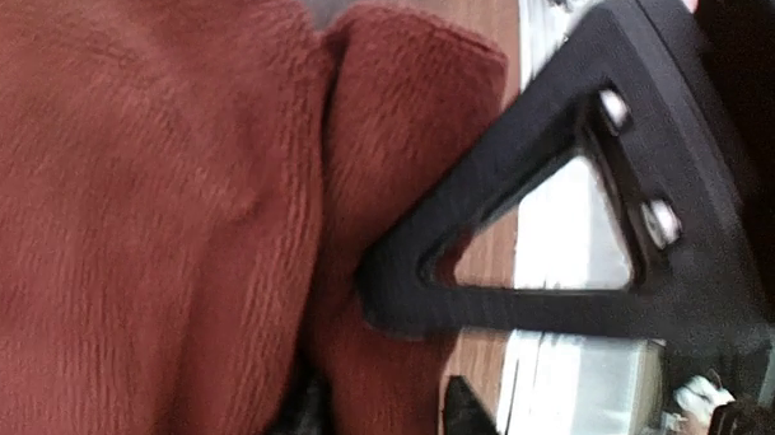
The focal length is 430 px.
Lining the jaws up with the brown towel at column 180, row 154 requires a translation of four centimetres to the left and six centimetres up.
